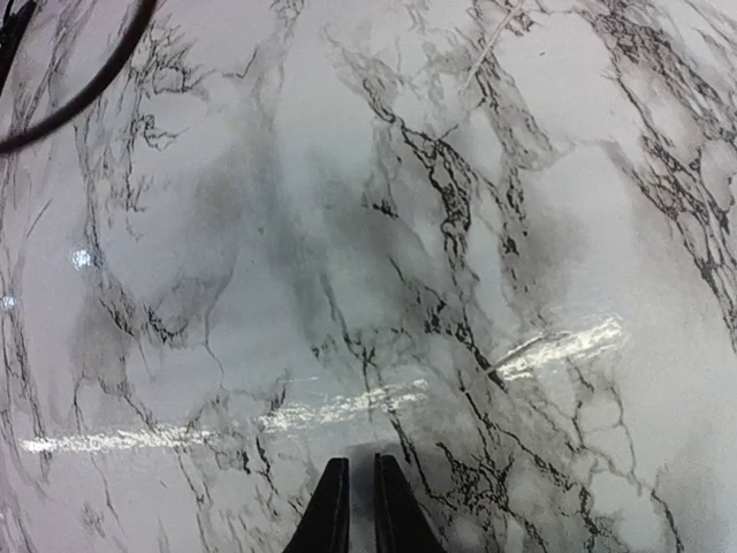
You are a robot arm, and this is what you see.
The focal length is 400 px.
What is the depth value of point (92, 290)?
around 13.6cm

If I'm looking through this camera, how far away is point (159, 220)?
around 13.3cm

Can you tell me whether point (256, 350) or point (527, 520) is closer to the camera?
point (527, 520)

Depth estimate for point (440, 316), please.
around 10.1cm

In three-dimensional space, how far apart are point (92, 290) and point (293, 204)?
around 9.4cm

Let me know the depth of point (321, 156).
around 12.0cm

